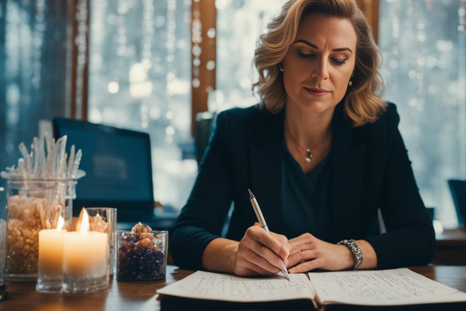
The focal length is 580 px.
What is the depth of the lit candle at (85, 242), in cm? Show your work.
Edge pixels: (90, 208), (87, 285)
Real size ~ 11.9 cm
Size in the image = sqrt((90 - 87)**2 + (285 - 208)**2) = 77 px
Distance = focal length * real size / size in the image = 580 * 11.9 / 77 = 89.6 cm
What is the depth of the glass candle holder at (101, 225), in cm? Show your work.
Edge pixels: (110, 207), (110, 278)
Real size ~ 12.8 cm
Size in the image = 278 - 207 = 71 px
Distance = focal length * real size / size in the image = 580 * 12.8 / 71 = 104.6 cm
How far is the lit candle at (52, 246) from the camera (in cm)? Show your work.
Edge pixels: (58, 216), (56, 284)
Real size ~ 10.7 cm
Size in the image = sqrt((58 - 56)**2 + (284 - 216)**2) = 68 px
Distance = focal length * real size / size in the image = 580 * 10.7 / 68 = 91.3 cm
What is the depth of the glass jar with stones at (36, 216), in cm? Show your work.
Edge pixels: (33, 179), (33, 281)
Real size ~ 17.8 cm
Size in the image = 281 - 179 = 102 px
Distance = focal length * real size / size in the image = 580 * 17.8 / 102 = 101.2 cm
